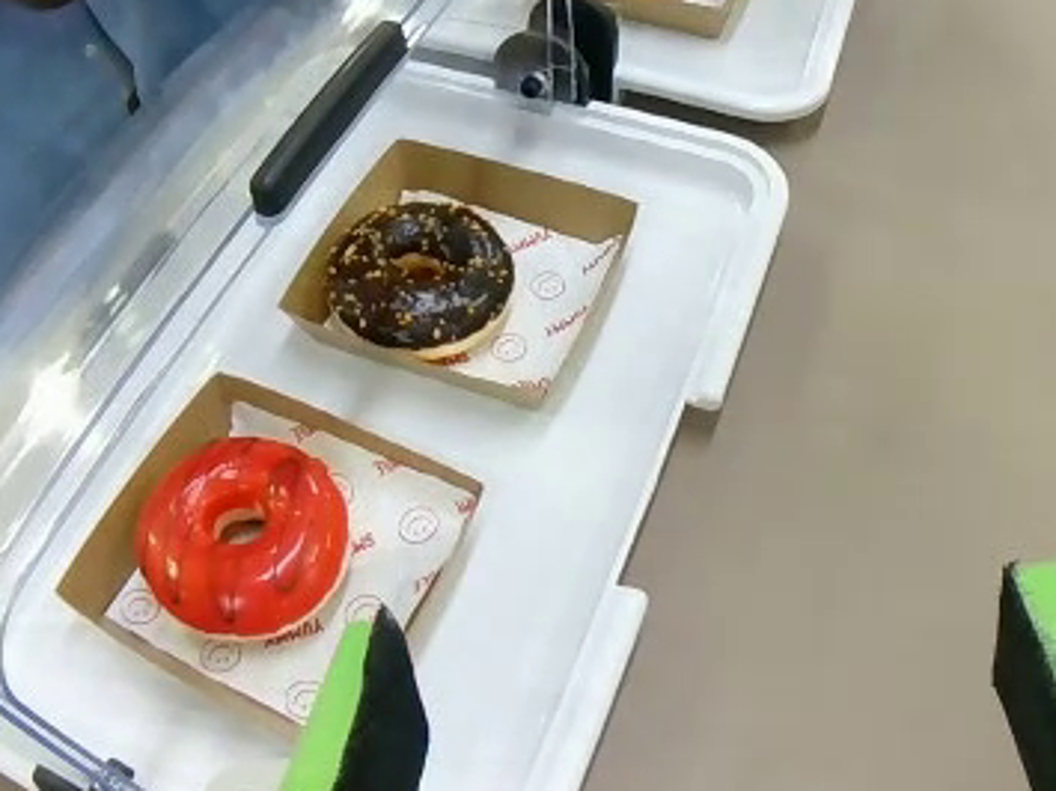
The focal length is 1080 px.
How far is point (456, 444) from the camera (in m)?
0.490
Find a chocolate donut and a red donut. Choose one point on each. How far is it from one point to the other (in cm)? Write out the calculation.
Chocolate donut: pixel (420, 275), depth ≈ 52.2 cm
Red donut: pixel (242, 536), depth ≈ 42.8 cm
Difference across the image ≈ 12.8 cm
Depth difference = 52.2 − 42.8 = 9.4 cm
Distance = √(difference across the image² + depth difference²) = √(12.8² + 9.4²) = 15.9 cm
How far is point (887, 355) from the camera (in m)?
0.539
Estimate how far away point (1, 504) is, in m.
0.269
